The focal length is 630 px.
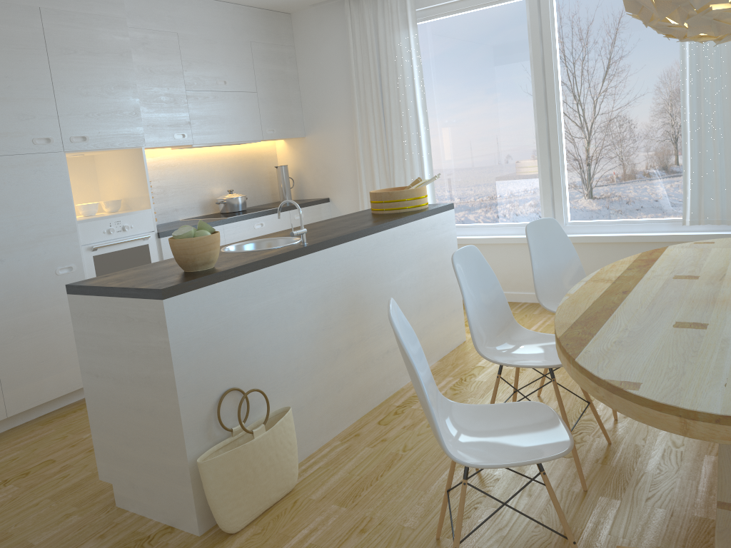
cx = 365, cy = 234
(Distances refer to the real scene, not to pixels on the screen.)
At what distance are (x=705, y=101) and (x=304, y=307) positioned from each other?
3030mm

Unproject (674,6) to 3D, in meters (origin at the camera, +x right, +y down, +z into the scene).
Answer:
(1.00, -0.74, 2.04)

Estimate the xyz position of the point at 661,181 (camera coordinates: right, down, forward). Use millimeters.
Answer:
(2116, -376, 4519)

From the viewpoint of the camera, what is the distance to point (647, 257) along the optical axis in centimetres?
293

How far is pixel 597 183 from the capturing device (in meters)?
4.77

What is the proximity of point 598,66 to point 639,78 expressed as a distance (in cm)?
30

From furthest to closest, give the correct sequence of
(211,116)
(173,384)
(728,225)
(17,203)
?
(211,116), (728,225), (17,203), (173,384)

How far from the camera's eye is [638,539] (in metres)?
2.07

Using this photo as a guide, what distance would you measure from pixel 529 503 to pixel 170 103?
148 inches

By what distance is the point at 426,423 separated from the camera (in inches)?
122

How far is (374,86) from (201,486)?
154 inches

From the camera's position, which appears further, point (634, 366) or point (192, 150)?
point (192, 150)

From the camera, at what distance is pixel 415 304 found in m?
3.76

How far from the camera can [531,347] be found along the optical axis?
2.69 m

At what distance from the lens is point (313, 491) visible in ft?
8.51

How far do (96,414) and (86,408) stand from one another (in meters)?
1.39

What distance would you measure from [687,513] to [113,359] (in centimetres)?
217

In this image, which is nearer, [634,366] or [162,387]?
[634,366]

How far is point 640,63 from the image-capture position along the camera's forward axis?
176 inches

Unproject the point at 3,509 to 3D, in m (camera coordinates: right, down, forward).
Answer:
(-1.56, 1.19, 2.72)

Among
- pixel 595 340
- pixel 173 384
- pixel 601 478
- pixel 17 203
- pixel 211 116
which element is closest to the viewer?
pixel 595 340

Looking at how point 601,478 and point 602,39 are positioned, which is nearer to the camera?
point 601,478

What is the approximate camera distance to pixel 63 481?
9.58 feet
